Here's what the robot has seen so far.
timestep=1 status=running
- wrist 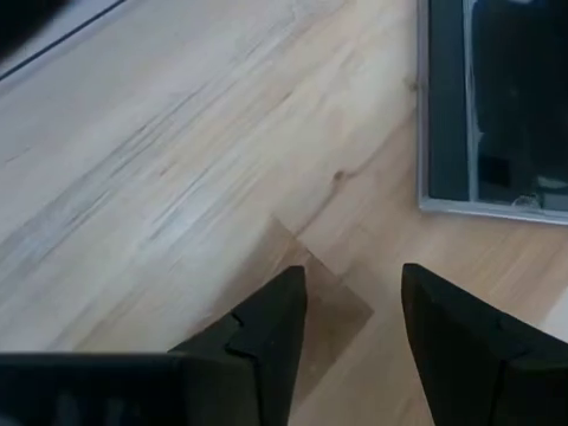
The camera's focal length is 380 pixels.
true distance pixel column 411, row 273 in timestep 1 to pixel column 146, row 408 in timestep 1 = 7 cm
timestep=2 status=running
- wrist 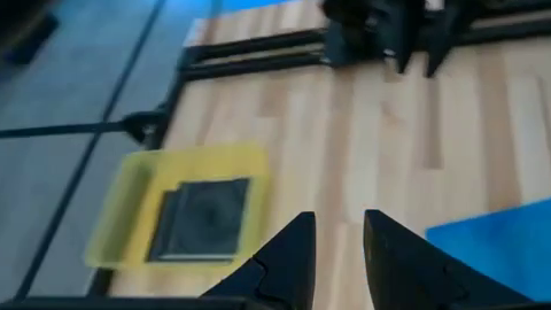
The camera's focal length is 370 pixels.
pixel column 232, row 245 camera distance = 54 cm
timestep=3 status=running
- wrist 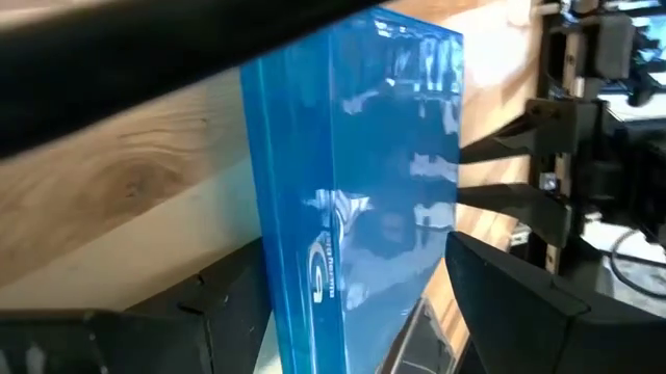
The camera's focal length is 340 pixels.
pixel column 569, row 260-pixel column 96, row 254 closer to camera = Pixel column 96, row 254
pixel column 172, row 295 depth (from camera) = 6 cm
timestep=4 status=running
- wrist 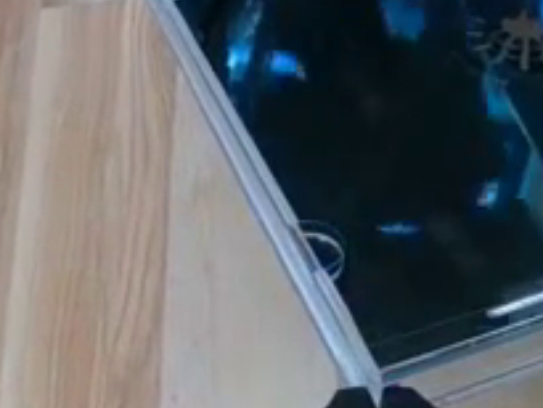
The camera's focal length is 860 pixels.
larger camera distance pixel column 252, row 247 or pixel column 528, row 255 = Pixel column 252, row 247
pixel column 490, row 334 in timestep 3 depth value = 8 cm
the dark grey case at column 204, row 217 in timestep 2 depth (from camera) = 58 cm
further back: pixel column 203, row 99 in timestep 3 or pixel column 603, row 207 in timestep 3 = Pixel column 603, row 207 in timestep 3
